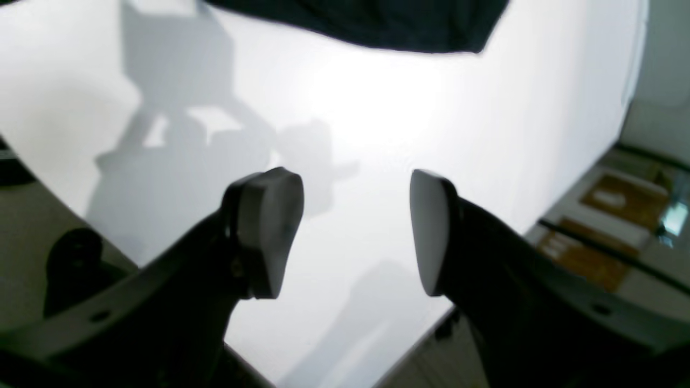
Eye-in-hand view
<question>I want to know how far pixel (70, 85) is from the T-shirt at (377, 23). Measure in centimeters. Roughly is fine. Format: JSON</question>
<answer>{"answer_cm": 17}</answer>
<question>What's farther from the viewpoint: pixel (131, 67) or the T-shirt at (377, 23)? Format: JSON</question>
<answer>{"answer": "T-shirt at (377, 23)"}</answer>
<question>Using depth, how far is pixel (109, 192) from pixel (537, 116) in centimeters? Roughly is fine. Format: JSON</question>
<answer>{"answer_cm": 47}</answer>
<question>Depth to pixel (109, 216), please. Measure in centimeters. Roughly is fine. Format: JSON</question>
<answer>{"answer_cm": 15}</answer>
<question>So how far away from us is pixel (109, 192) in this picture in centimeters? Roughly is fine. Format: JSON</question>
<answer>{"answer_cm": 15}</answer>
